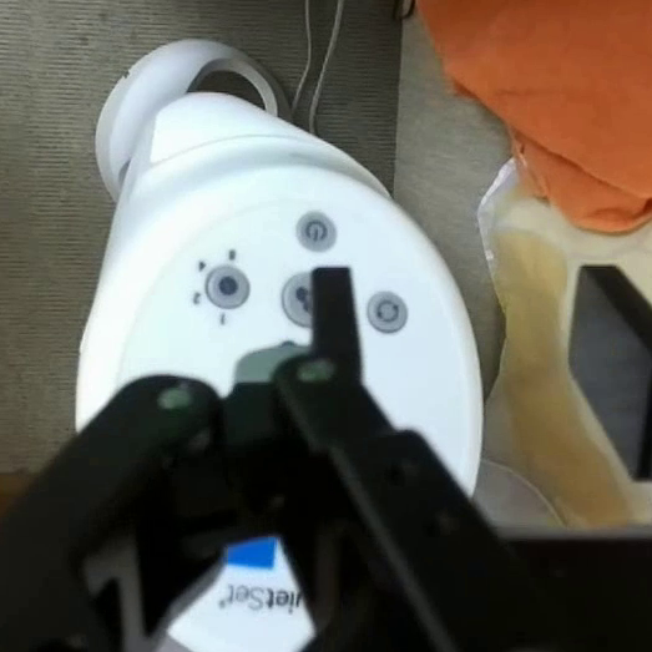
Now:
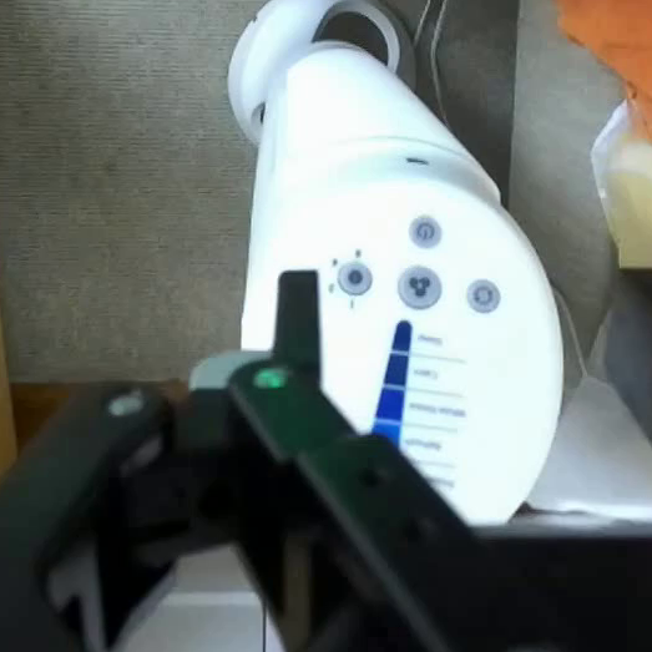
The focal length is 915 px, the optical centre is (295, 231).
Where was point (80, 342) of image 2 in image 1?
out of view
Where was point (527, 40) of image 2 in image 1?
[408, 103]
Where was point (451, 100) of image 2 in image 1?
hidden
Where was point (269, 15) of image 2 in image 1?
[142, 68]
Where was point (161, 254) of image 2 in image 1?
[13, 325]
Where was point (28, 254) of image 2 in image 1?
out of view
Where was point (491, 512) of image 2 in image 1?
hidden
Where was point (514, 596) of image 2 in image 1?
on the gripper
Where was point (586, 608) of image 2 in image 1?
on the gripper
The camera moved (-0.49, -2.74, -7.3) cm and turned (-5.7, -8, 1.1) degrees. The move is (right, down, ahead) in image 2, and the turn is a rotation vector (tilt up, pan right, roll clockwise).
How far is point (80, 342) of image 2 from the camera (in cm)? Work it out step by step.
Match in image 1: out of view, so can't triangulate
Estimated depth ≈ 137.9 cm
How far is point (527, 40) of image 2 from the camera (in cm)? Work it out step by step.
Match in image 1: (408, 103)
Lens distortion: small
Corrected for the turn = (408, 103) rotated by (5.7, 8, -1.1) degrees = (541, 0)
Shift in y = 0 − 40 = -40 px
Pixels from centre = 0 − 231 = -231 px
Depth = (focal length × move down − pixels from centre × move ahead) / shift = (915 × (-2.74) − (-231) × (-7.3)) / (-40) = (-2507.1 − 1686.3) / (-40) = -4193.4 / (-40) = 104.8 cm
